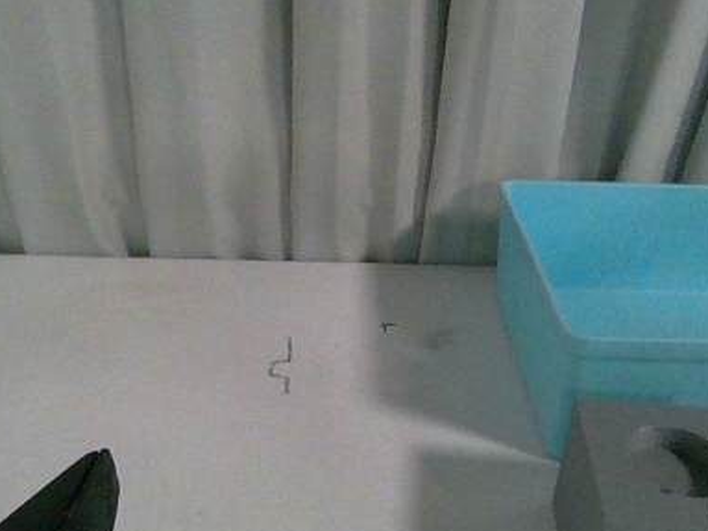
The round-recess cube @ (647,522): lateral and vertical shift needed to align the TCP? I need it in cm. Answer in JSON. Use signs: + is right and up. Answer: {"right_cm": 13.1, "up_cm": -18.0}
